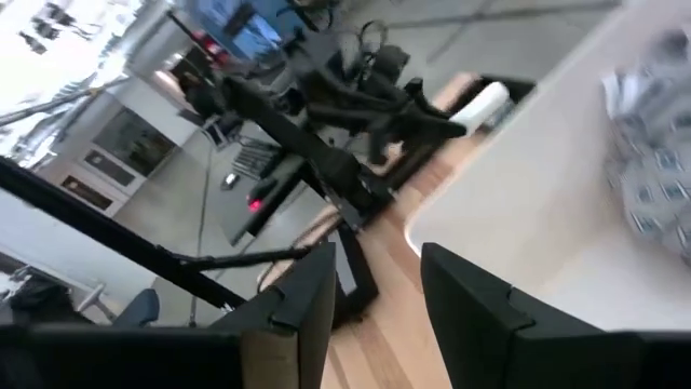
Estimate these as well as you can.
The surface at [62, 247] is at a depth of 138.0 inches.
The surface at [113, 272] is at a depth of 145.9 inches.
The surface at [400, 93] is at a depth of 18.3 inches.
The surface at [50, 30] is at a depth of 157.5 inches.
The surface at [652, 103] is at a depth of 13.0 inches.
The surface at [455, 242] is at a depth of 14.9 inches.
